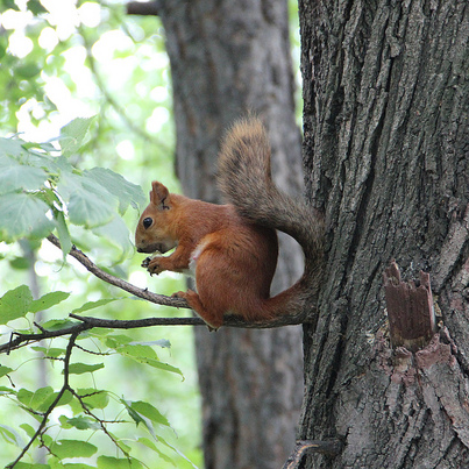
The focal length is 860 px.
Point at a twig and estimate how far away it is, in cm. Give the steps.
Pixel: (160, 301)
Opposite edges: (48, 239), (299, 322)
Span in pixels = √((299 - 48)² + (322 - 239)²) = 264 px
Actual span ≈ 25.9 cm
Depth = focal length × actual span / span in pixels = 860 × 25.9 / 264 = 84.4 cm
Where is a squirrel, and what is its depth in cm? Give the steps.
Pixel: (235, 236)
Opposite edges: (221, 143), (265, 320)
Span in pixels = √((265 - 221)² + (320 - 143)²) = 182 px
Actual span ≈ 21.2 cm
Depth = focal length × actual span / span in pixels = 860 × 21.2 / 182 = 100.2 cm
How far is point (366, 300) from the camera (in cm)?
79.1
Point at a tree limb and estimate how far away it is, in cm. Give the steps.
Pixel: (120, 282)
Opposite edges: (48, 240), (189, 307)
Span in pixels = √((189 - 48)² + (307 - 240)²) = 156 px
Actual span ≈ 15.2 cm
Depth = focal length × actual span / span in pixels = 860 × 15.2 / 156 = 83.8 cm
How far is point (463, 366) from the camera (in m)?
0.740
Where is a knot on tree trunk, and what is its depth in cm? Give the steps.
Pixel: (409, 308)
Opposite edges: (393, 261), (417, 349)
Span in pixels = √((417 - 393)² + (349 - 261)²) = 91 px
Actual span ≈ 7.9 cm
Depth = focal length × actual span / span in pixels = 860 × 7.9 / 91 = 74.7 cm
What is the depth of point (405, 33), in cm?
79.2
